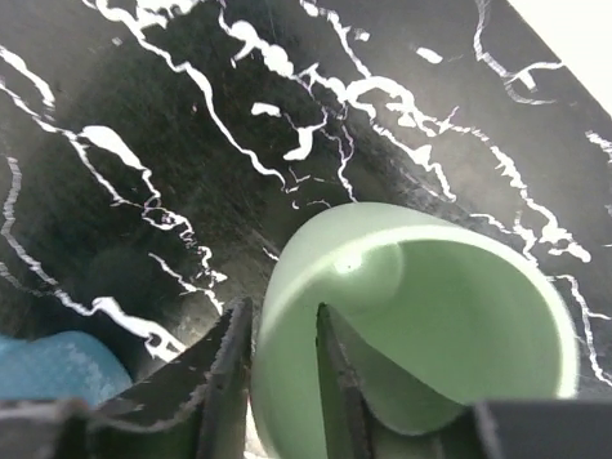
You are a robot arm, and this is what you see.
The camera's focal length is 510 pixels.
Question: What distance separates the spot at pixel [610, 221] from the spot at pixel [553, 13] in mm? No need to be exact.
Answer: 93 millimeters

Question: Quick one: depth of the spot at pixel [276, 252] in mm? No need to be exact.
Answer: 219 millimeters

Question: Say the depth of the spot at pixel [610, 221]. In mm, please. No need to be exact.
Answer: 228 millimeters

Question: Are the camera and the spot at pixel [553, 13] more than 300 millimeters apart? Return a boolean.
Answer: False

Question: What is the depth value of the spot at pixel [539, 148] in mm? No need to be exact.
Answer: 219 millimeters

